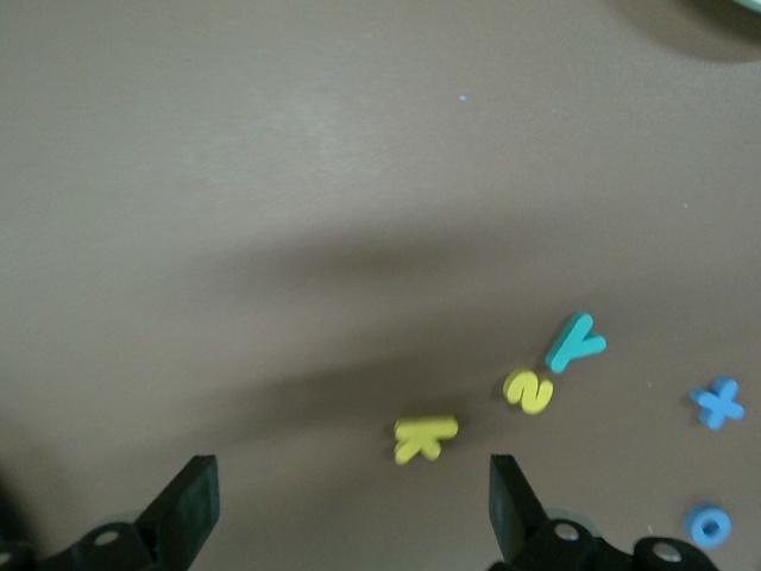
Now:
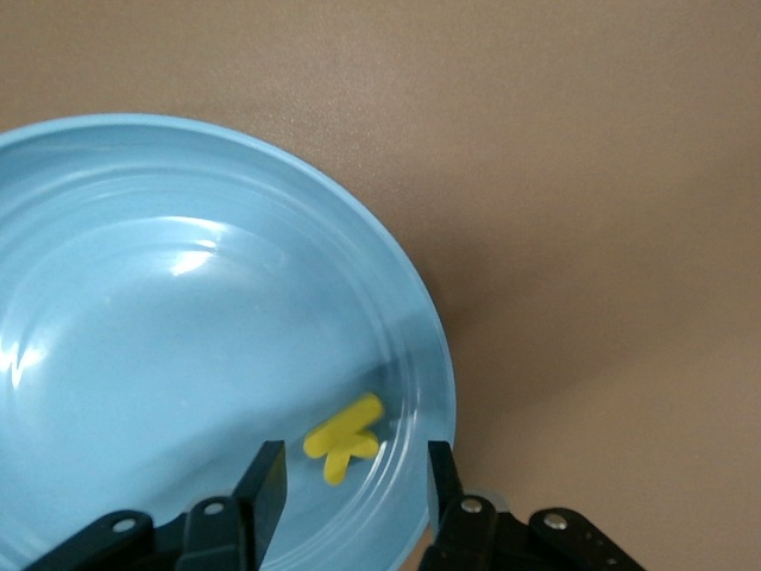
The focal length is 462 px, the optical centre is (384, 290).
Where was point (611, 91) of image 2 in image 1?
[203, 427]
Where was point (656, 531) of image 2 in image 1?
out of view
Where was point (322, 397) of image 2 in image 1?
out of view
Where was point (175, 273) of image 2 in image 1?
out of view
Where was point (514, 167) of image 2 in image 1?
[120, 463]
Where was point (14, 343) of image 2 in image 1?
out of view
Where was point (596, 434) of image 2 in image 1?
out of view
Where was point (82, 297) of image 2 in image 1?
out of view
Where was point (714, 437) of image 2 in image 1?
out of view
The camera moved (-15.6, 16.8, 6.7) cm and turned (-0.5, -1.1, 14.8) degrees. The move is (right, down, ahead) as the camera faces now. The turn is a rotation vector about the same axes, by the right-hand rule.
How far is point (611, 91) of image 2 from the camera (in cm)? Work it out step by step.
Match in image 1: (203, 427)
Lens distortion: small
Corrected for the turn = (203, 427) rotated by (0.5, 1.1, -14.8) degrees = (254, 462)
Parallax in y = 462 - 91 = 371 px
Pixels from centre = 462 - 290 = 172 px
Depth = (focal length * move down - pixels from centre * move ahead) / parallax = (462 * 16.8 - 172 * 6.7) / 371 = (7761.6 - 1152.4) / 371 = 6609.2 / 371 = 17.8 cm
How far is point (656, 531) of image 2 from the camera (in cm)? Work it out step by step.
Match in image 1: out of view, so can't triangulate
Depth ~ 21.1 cm
